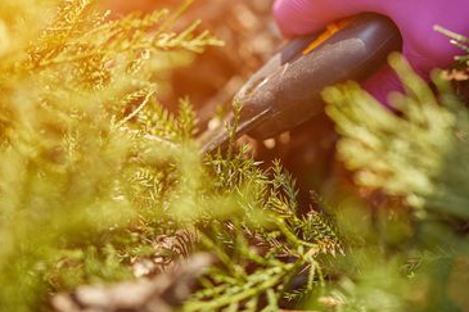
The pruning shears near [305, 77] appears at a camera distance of 38.7 cm.
